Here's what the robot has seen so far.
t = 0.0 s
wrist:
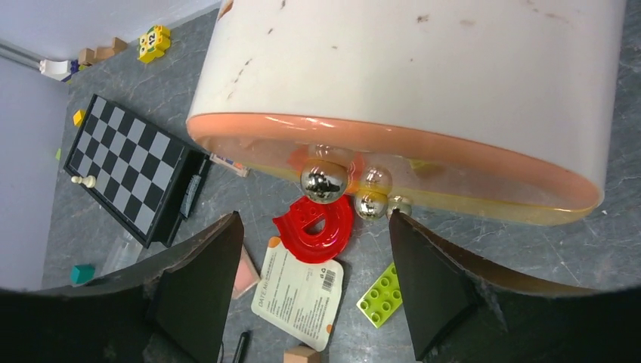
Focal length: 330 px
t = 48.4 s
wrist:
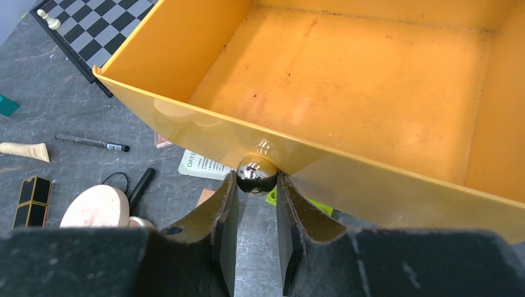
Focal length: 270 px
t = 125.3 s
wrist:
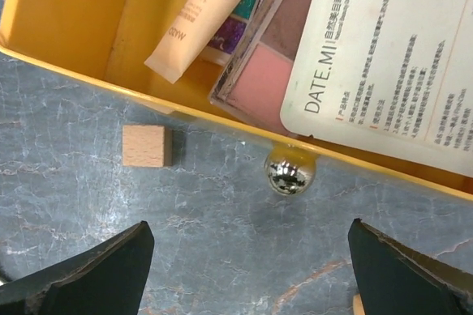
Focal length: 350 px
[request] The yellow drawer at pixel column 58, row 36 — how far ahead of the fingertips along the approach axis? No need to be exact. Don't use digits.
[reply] Five centimetres.
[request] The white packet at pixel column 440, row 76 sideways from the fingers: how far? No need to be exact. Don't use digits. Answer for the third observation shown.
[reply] Right: eight centimetres.
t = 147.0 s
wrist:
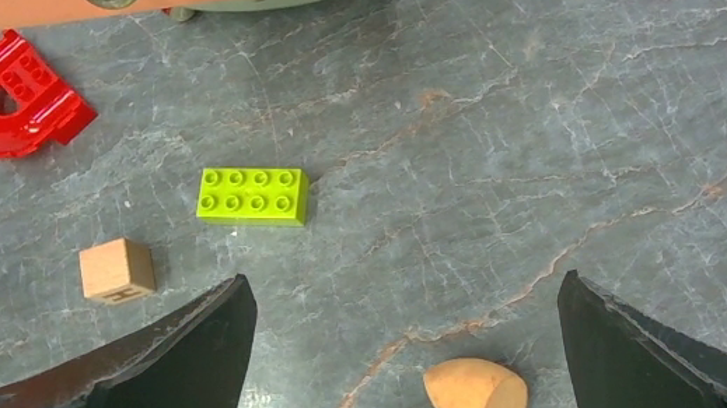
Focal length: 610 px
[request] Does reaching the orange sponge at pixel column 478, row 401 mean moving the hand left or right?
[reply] Right.
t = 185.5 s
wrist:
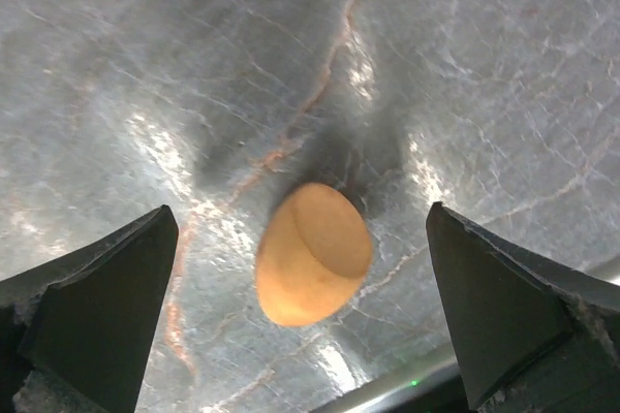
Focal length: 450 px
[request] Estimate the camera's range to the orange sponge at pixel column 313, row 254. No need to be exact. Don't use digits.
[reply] Fifteen centimetres.
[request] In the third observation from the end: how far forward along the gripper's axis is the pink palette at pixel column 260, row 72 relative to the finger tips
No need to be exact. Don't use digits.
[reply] Seven centimetres.
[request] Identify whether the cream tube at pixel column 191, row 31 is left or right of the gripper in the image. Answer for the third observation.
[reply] Left.
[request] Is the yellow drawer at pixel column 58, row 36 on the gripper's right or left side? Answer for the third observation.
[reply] Left.
